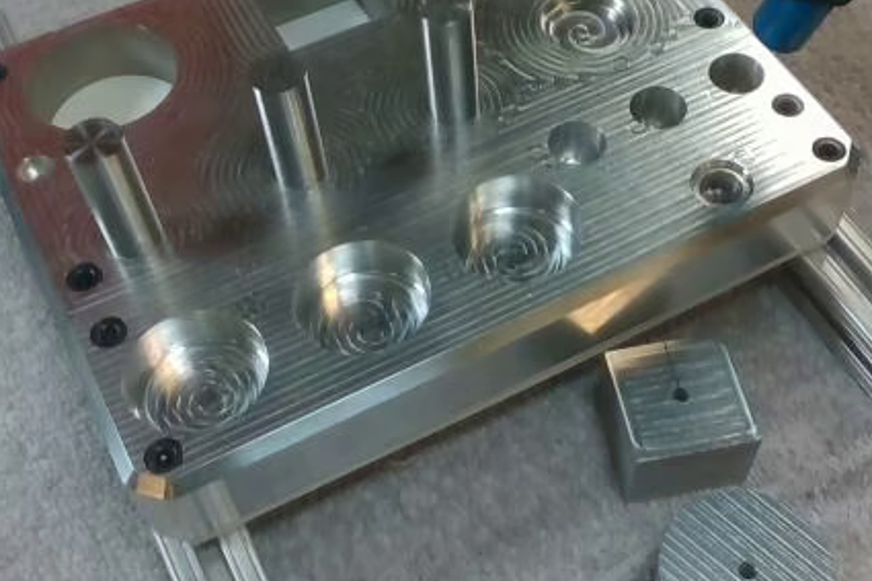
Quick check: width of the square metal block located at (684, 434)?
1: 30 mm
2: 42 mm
2
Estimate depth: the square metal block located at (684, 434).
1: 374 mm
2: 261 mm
1
